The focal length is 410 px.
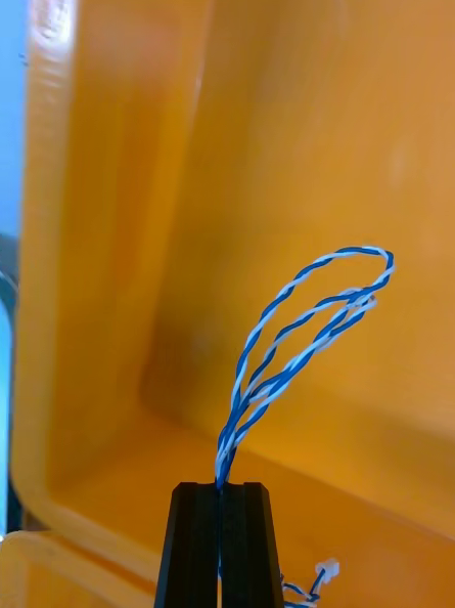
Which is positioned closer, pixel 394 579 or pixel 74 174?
pixel 74 174

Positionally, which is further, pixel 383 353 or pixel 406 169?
pixel 383 353

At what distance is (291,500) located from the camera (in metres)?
0.182

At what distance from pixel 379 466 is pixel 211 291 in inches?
4.24

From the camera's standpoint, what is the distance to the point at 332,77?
0.456 feet

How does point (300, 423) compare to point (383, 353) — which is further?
point (300, 423)

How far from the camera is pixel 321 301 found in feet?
0.543

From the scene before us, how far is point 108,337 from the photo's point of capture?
16.8 centimetres

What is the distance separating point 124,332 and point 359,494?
131 mm

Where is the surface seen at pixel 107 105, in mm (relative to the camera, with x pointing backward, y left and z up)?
(-126, 38, 63)

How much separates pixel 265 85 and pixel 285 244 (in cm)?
5.9

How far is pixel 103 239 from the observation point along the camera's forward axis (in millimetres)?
144

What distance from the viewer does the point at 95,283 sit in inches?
5.80

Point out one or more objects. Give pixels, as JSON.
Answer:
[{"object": "cable", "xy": [303, 324]}]

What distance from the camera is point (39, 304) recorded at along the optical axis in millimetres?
131

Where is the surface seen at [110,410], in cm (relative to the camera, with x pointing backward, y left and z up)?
(-18.8, 5.4, -5.0)

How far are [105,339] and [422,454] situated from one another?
0.466ft

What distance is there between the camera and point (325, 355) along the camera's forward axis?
0.172 m
